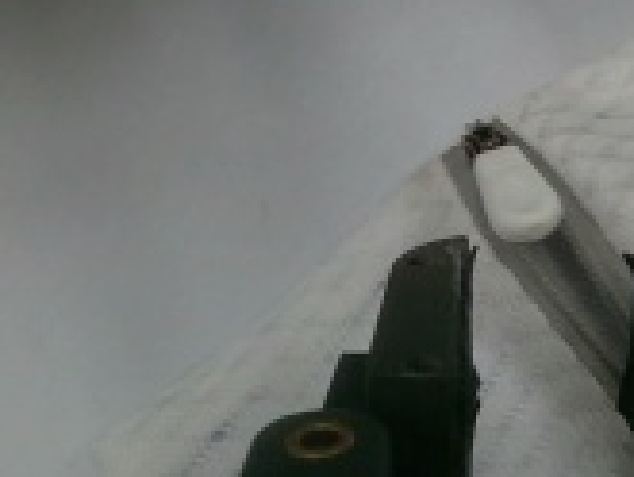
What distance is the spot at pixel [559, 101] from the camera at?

0.139m

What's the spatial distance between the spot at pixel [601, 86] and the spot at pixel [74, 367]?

0.104m

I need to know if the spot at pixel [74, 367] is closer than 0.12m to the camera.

Nope

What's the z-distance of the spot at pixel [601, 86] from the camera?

0.136m

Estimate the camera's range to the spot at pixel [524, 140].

0.137m

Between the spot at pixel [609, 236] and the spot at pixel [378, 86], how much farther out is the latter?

0.046m

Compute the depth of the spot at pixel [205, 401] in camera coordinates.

0.143m

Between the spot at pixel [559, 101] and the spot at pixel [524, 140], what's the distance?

0.010m

